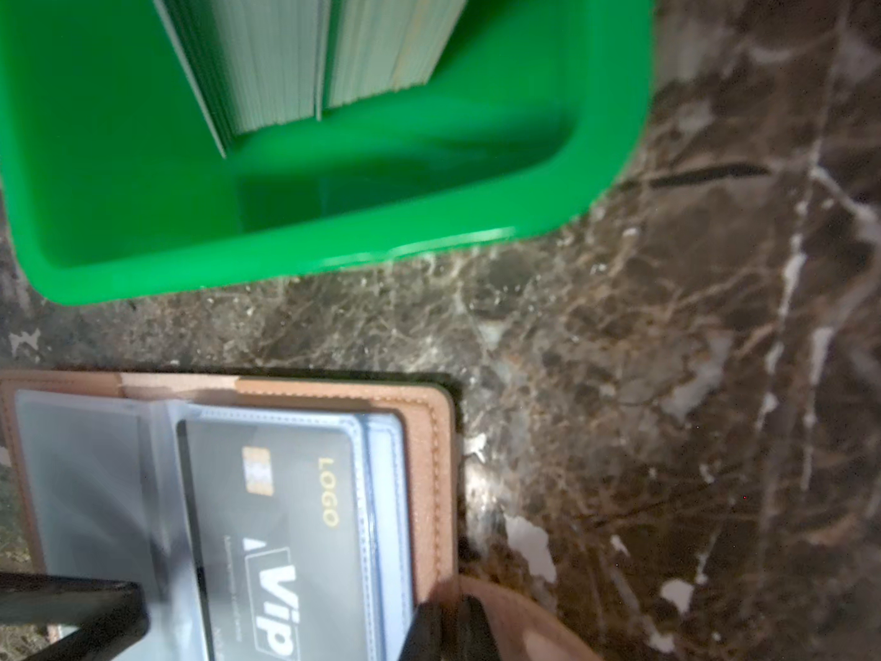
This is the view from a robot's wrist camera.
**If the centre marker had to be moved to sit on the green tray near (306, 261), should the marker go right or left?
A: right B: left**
B

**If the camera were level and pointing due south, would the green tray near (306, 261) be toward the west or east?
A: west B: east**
B

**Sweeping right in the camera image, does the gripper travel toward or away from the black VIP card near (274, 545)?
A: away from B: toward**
A

